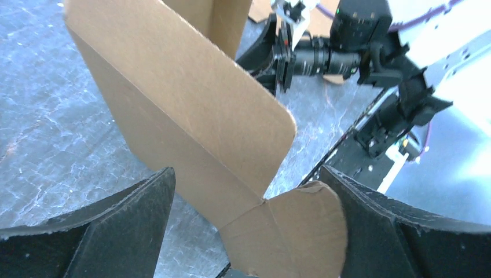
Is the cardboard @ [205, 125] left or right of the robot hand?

left

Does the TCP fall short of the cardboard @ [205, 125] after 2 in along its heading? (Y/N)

N

